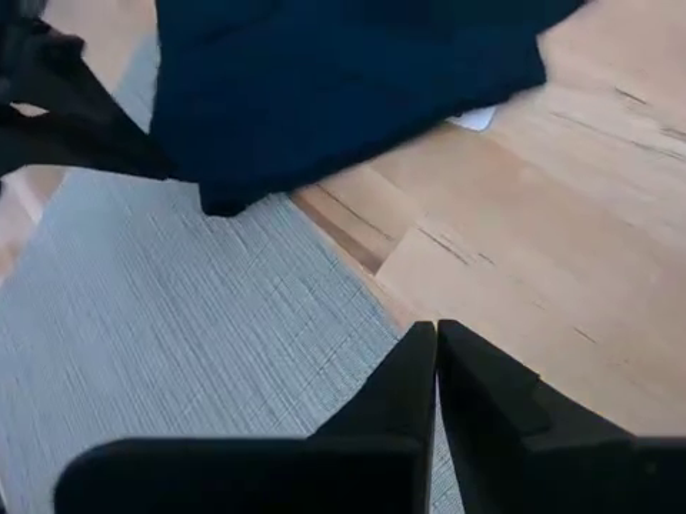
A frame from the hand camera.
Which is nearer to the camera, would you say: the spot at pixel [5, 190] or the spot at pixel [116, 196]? That's the spot at pixel [116, 196].
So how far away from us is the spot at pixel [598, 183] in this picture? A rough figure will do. About 182 millimeters from the camera.
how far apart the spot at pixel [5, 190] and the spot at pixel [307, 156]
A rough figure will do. About 375 millimeters, straight-line.
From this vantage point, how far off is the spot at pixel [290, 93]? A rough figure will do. About 282 millimeters from the camera.
